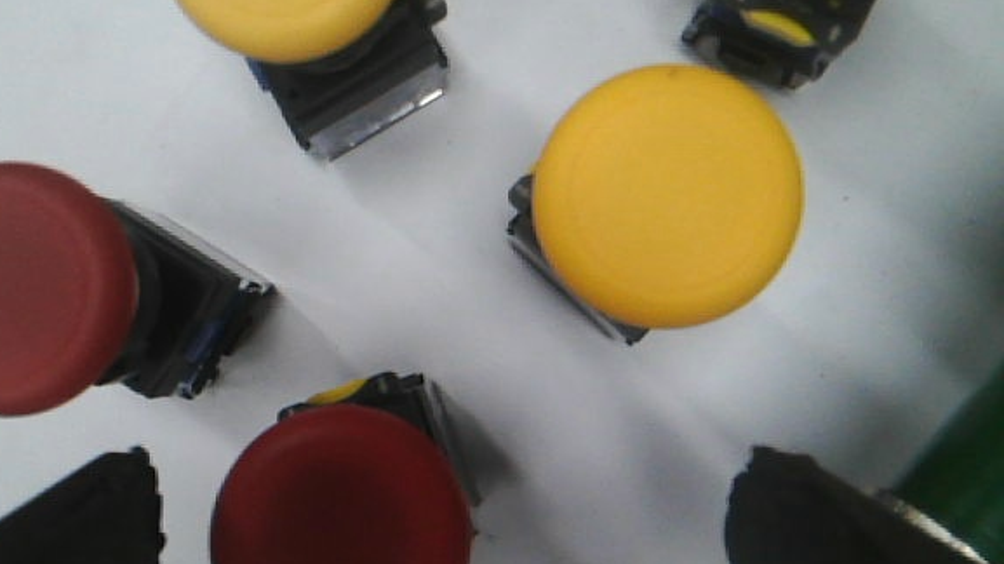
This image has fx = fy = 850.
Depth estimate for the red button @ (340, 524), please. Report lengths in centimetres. 12.2 cm
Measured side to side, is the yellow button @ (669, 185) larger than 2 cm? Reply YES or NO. YES
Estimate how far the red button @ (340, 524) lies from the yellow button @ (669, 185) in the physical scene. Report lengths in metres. 0.067 m
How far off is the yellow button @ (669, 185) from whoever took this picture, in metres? 0.121 m
